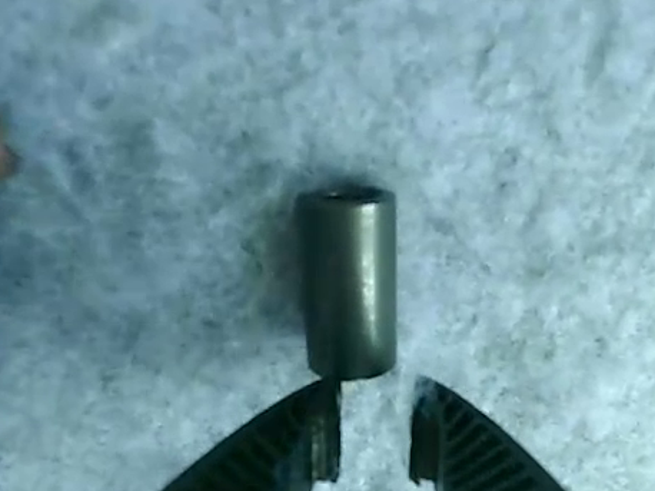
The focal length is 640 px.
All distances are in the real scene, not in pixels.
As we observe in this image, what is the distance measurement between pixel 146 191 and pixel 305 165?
2.8cm

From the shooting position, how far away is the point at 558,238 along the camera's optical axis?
0.136m

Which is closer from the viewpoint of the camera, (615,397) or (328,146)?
(328,146)

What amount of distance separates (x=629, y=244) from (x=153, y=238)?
0.101m

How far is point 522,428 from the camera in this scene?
0.150 metres

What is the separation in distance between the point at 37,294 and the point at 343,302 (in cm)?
5.4

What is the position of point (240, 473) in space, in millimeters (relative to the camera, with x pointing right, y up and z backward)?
(-13, -34, -97)

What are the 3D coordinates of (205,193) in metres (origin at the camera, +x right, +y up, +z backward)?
(-0.022, 0.009, -0.120)

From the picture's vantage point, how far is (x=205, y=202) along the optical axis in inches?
4.73

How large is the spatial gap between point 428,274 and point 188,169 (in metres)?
0.052

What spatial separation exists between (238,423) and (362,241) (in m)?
0.050

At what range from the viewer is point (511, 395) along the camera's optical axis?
0.480ft

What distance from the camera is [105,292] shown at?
122 mm

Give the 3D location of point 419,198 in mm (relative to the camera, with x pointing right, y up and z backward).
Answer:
(18, 9, -128)

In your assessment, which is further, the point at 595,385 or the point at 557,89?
the point at 595,385

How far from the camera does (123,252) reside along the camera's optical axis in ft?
0.394

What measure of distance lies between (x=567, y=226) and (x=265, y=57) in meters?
0.072

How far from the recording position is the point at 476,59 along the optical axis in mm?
122

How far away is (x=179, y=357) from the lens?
12.8cm

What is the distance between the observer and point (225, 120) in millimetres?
117

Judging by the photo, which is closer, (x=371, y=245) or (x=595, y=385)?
(x=371, y=245)
